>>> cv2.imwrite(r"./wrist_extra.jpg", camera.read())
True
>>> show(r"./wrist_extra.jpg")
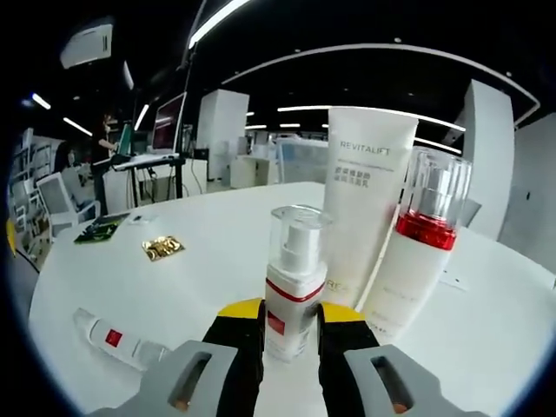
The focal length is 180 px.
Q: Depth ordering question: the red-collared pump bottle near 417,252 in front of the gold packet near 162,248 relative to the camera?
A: Yep.
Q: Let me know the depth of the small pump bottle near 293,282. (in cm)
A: 8.6
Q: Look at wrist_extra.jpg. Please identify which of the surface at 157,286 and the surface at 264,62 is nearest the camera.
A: surface at 157,286
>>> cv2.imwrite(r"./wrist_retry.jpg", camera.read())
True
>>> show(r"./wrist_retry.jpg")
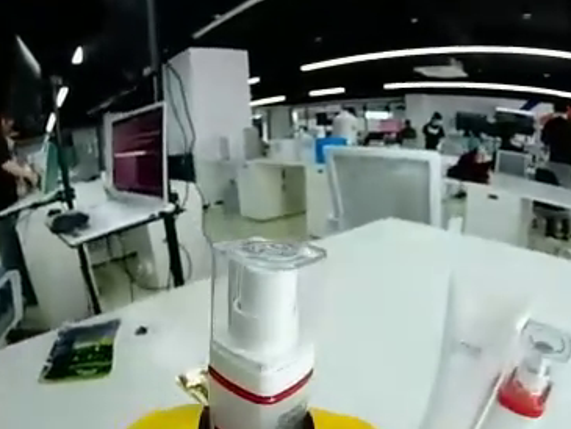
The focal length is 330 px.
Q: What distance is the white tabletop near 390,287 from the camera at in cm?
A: 58.9
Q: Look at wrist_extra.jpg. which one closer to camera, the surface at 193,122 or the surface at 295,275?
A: surface at 295,275
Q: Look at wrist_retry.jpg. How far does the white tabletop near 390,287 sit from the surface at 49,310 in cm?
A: 182.0
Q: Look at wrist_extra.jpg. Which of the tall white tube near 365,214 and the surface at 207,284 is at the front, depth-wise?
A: tall white tube near 365,214
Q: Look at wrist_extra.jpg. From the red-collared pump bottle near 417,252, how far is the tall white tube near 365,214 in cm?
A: 3.9
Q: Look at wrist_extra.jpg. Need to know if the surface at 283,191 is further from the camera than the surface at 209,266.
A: Yep.
